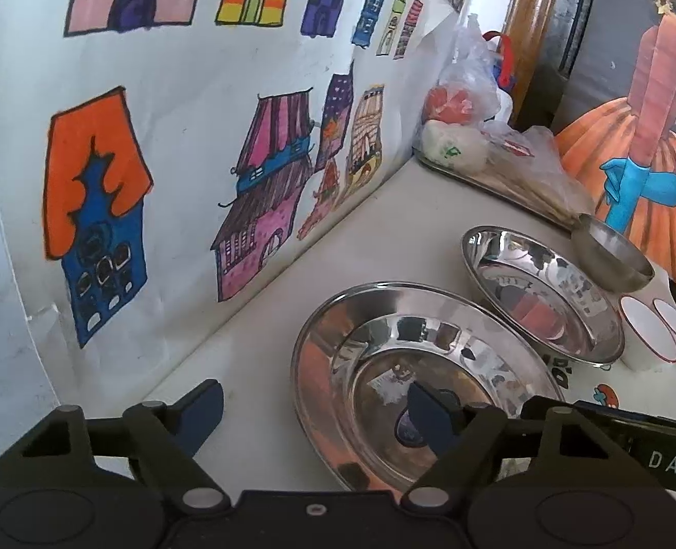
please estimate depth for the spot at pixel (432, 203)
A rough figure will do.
About 17 in from the camera.
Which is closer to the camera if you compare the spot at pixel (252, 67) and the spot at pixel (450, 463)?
It's the spot at pixel (450, 463).
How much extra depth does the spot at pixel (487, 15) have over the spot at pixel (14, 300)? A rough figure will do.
About 18 in.
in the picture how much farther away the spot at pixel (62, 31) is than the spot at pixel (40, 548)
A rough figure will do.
Roughly 1 in.
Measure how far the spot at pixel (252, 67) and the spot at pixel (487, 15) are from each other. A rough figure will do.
25 in or so.
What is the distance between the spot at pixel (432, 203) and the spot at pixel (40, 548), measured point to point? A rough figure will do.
17 in or so.
